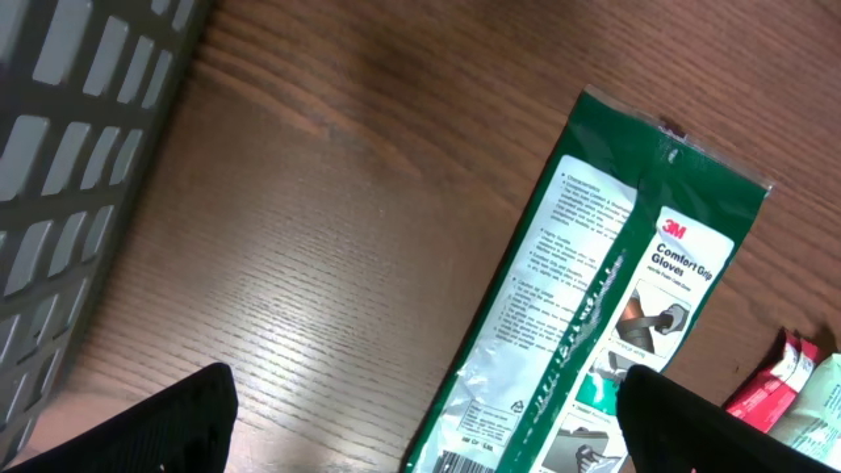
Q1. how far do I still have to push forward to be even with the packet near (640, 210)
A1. Something like 16.6 centimetres.

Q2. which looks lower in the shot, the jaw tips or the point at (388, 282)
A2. The jaw tips are lower in the shot.

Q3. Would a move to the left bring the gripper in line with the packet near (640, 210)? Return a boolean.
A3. False

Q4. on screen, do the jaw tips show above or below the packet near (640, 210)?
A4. The jaw tips appear below the packet near (640, 210) in the image.

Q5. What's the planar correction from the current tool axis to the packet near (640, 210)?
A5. It's 13.0 centimetres to the right and 2.6 centimetres down.

